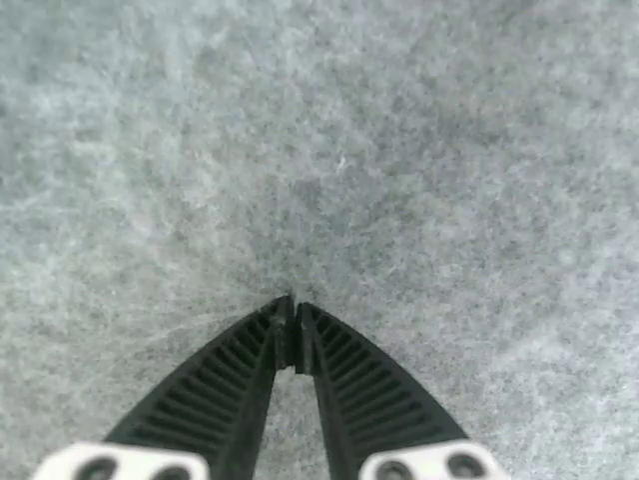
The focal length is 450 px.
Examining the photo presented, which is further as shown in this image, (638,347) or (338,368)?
(638,347)

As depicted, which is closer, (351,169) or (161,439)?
(161,439)

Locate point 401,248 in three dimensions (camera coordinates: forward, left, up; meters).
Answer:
(0.122, -0.023, -0.004)

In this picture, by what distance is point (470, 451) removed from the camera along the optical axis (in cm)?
7.3

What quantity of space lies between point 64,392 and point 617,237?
0.16 m

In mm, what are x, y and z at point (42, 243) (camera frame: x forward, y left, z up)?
(119, 71, -2)

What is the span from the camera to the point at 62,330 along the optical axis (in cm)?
12.2

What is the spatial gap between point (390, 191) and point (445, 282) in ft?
0.10

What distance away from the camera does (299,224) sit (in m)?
0.12

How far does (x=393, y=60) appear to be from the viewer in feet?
0.36

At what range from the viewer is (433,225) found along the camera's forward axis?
0.397 feet

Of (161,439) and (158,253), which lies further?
(158,253)

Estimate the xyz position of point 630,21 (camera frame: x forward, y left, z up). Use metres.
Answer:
(0.112, -0.079, 0.053)

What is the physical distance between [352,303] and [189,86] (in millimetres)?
70

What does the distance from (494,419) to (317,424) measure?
0.175ft

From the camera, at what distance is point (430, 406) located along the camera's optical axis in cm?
8.6

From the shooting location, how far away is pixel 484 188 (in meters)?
0.12

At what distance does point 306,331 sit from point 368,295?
23mm

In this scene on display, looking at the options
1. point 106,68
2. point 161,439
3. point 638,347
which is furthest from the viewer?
point 638,347

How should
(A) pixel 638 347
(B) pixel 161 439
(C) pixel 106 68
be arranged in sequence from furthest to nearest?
(A) pixel 638 347
(C) pixel 106 68
(B) pixel 161 439

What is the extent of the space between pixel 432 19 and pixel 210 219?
0.242 feet

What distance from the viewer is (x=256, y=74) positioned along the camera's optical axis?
11.0cm

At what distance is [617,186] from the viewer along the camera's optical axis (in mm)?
121
